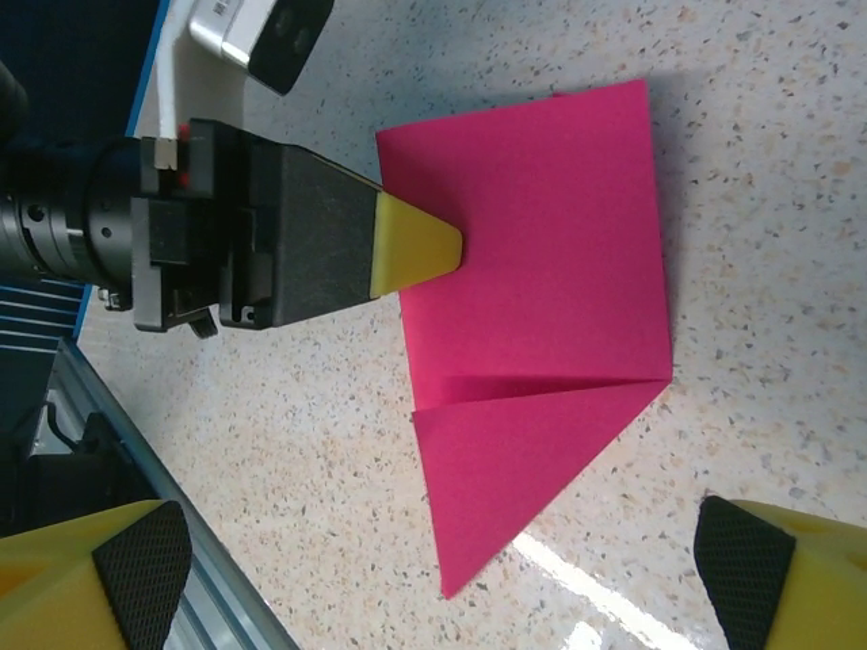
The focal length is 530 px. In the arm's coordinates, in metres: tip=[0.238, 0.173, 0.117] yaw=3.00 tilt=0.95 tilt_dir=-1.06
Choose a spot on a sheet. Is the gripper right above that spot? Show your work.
Sheet: at (541, 271)
Going straight down, the gripper lands at: (660, 494)
Error right in the image: about -0.026 m
Error up in the image: about 0.078 m
Image right, in the arm's axes = (cos(yaw), sin(yaw)) = (cos(3.00), sin(3.00)) = (-0.990, 0.141)
Image up, in the arm's axes = (-sin(yaw), cos(yaw)) = (-0.141, -0.990)
Move = error right * image right + error up * image up = -0.026 * (-0.990, 0.141) + 0.078 * (-0.141, -0.990) = (0.015, -0.081) m
New position = tip + move = (0.238, 0.173) + (0.015, -0.081) = (0.253, 0.092) m
Distance to move = sqrt(0.015^2 + (-0.081)^2) = 0.082 m
Lined up (within 0.02 m)? 0.082 >= 0.02, so no
